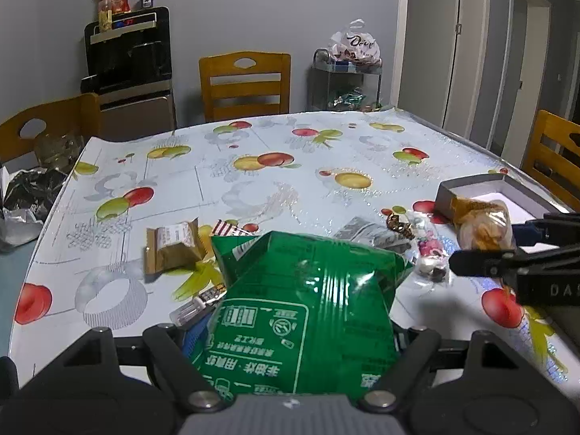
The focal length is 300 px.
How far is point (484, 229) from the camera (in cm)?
17.5
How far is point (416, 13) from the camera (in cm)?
191.8
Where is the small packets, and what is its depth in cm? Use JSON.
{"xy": [173, 246], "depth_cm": 26.6}
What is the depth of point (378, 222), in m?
0.346
